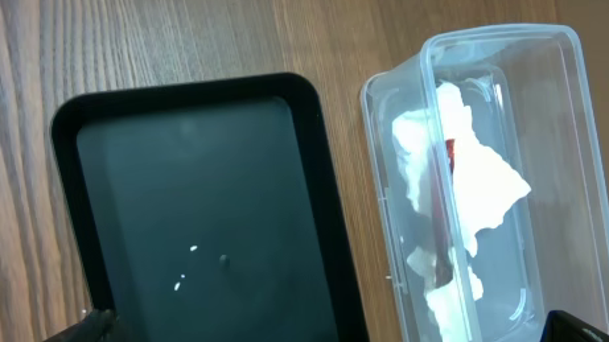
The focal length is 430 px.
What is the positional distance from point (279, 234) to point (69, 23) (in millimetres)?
224

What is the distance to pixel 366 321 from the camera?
0.40m

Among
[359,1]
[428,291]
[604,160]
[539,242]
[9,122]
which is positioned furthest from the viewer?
[604,160]

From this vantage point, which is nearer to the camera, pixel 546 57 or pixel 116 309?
pixel 116 309

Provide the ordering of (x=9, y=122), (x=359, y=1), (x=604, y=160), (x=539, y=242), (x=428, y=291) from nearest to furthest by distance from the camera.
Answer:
(x=9, y=122)
(x=428, y=291)
(x=359, y=1)
(x=539, y=242)
(x=604, y=160)

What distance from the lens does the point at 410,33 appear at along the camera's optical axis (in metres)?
0.44

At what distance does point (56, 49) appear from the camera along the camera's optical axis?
1.050ft

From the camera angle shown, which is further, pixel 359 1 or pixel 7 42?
pixel 359 1

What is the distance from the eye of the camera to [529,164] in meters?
0.46

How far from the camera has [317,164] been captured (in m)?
0.37

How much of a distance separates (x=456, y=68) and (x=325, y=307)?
263 millimetres

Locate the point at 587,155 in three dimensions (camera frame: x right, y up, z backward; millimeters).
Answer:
(271, 15, -389)

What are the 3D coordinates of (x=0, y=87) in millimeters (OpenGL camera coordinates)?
(-205, 56, -306)

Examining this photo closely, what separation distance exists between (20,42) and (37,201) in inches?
4.36

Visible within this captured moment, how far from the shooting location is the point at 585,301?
0.41 m

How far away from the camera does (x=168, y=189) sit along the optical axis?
0.34 meters

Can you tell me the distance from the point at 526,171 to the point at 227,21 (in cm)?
34.8

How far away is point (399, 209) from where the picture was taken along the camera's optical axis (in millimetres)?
401

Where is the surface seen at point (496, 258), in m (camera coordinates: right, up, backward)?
(0.212, -0.096, -0.455)

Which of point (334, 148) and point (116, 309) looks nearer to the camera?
point (116, 309)

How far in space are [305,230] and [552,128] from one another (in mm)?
271

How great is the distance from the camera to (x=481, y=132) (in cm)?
45.4
